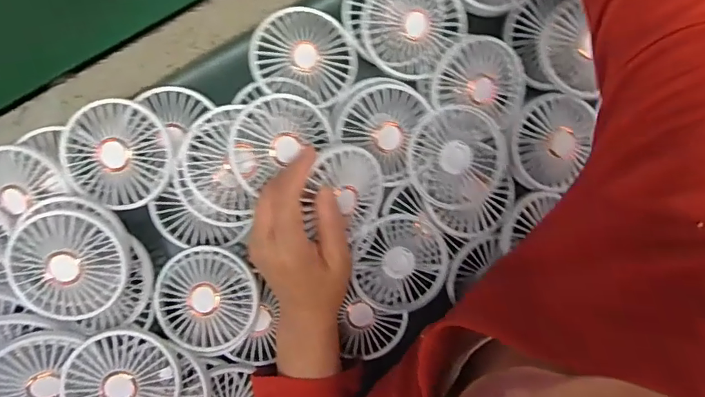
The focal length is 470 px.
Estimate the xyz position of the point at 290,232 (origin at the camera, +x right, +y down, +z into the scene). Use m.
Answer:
(-0.044, 0.025, 0.336)

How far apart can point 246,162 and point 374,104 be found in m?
0.12

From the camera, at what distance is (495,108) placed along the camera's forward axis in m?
0.42

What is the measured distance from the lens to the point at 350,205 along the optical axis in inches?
14.91

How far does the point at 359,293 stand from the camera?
41.8 cm

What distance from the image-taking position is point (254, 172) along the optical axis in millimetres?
378

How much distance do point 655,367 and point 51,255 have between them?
396 millimetres

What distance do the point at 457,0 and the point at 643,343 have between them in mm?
311

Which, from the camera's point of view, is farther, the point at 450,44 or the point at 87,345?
the point at 450,44

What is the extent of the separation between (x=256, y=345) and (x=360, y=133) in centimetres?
21.4

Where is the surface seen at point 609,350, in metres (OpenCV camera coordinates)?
(0.113, 0.067, 0.204)

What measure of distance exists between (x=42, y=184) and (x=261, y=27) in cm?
22.3

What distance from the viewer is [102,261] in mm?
375

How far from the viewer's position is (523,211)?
0.42 m

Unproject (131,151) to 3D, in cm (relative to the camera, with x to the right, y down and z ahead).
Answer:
(-17.9, -3.8, 37.6)

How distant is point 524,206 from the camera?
0.42 m

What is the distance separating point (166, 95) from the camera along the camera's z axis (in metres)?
0.40

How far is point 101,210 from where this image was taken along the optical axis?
376 millimetres

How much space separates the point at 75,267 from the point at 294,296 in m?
0.17

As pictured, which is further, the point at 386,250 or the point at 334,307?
the point at 386,250

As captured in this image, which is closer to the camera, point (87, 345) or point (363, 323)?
point (87, 345)
